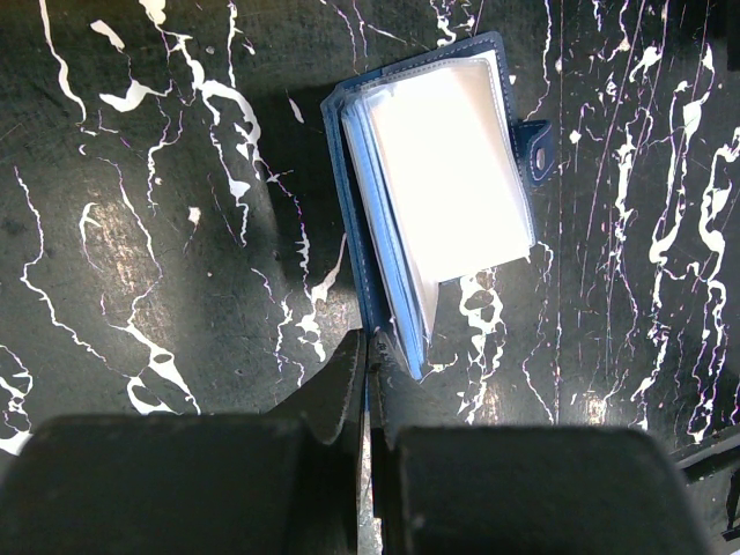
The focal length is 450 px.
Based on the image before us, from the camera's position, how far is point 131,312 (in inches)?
7.39

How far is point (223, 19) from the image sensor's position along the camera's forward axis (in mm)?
165

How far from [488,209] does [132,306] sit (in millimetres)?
155

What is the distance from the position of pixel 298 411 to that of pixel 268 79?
14.3cm

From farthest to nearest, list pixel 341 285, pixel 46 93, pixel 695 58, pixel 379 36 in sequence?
1. pixel 695 58
2. pixel 341 285
3. pixel 379 36
4. pixel 46 93

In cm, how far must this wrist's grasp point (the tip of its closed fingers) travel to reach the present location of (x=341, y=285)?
6.9

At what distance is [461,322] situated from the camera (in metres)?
0.244

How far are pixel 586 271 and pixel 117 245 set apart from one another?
0.793 feet

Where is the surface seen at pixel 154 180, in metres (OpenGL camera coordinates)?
(-0.085, 0.039, -0.175)

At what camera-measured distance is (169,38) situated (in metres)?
0.162

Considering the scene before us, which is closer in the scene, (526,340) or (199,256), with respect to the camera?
(199,256)

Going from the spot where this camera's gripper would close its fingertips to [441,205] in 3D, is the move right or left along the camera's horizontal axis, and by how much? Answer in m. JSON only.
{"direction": "right", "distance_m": 0.030}

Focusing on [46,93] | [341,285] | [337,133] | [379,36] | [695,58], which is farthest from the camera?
[695,58]

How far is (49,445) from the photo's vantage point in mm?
33

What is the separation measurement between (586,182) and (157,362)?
0.233 m

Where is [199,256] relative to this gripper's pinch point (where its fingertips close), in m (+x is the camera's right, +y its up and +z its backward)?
(-0.071, 0.030, -0.040)

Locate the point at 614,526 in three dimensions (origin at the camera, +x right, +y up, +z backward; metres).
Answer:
(0.016, -0.016, -0.029)

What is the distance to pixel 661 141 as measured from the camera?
24.9 cm

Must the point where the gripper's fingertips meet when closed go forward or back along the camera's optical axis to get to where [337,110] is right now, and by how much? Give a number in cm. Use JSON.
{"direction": "back", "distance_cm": 2.4}

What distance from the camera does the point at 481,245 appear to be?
19.6 cm

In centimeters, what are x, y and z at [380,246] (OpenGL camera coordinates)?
(0.3, 1.0, -13.1)

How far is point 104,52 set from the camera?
0.516 feet

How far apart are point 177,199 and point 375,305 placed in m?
0.098

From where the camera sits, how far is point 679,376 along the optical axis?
1.057 ft

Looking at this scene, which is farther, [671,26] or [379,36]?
[671,26]

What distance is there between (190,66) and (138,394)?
14.0 centimetres

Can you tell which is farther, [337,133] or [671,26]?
[671,26]
